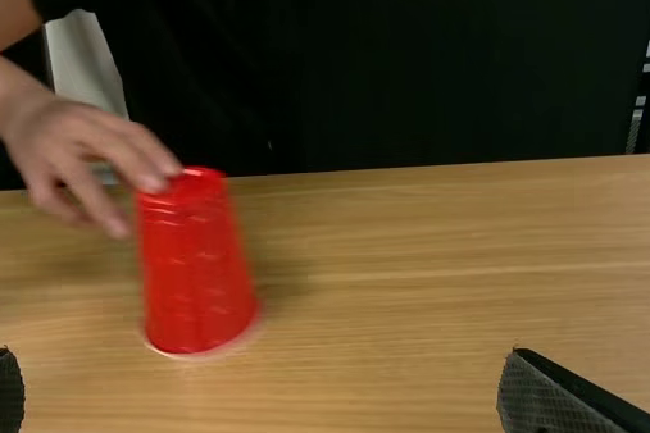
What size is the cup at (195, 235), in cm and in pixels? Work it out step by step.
Physical size ~ 13.4 cm
Opposite edges: (191, 168), (203, 353)
Size in the image = sqrt((203 - 191)**2 + (353 - 168)**2) = 185 px
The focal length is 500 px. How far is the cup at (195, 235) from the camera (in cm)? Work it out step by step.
Depth = focal length * physical size / size in the image = 500 * 13.4 / 185 = 36.2 cm
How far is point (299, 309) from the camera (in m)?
0.390
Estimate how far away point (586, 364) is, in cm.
31.3
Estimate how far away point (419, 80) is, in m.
0.710
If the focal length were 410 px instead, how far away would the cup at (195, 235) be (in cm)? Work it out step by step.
Depth = focal length * physical size / size in the image = 410 * 13.4 / 185 = 29.7 cm
